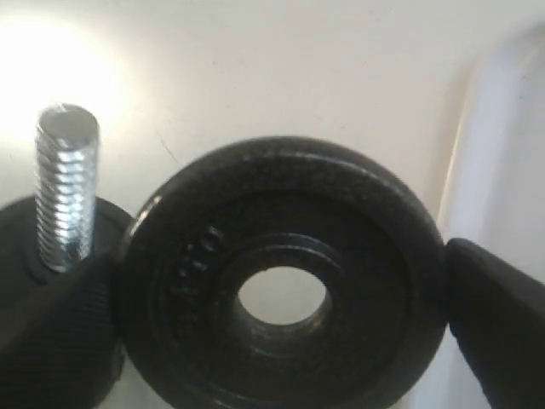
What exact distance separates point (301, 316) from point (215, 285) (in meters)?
0.165

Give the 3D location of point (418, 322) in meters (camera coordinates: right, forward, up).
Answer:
(0.035, 0.101, -0.033)

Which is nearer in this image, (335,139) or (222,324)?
(222,324)

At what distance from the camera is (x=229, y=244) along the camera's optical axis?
9.7cm

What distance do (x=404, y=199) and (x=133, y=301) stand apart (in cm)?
6.7

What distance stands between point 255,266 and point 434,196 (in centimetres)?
14.5

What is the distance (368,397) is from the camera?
10.1 cm

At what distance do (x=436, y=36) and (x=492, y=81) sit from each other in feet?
0.130

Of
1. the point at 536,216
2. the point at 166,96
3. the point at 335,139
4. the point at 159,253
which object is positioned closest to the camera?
the point at 159,253

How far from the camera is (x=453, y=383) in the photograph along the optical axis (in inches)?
7.96

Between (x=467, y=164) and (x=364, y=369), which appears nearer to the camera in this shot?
(x=364, y=369)

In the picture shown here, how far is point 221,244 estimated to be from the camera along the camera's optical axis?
0.318 ft

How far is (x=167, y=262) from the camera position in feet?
0.314

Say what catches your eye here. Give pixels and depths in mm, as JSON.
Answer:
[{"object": "black plate", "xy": [281, 282], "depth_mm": 261}]

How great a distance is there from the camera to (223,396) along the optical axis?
0.101 meters

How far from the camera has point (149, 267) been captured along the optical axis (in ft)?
0.313

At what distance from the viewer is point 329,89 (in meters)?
0.257

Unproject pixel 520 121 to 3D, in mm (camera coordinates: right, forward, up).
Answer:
(116, 198, 30)
